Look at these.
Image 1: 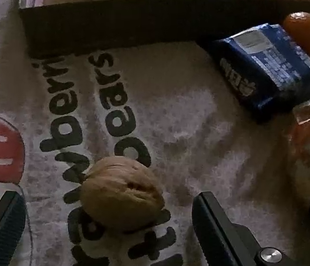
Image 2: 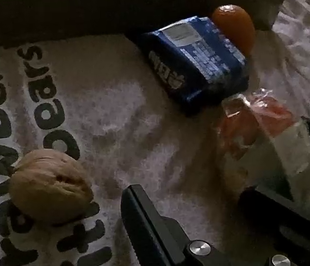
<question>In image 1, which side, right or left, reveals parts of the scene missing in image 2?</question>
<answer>Left.</answer>
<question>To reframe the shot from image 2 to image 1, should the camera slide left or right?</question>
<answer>Left.</answer>
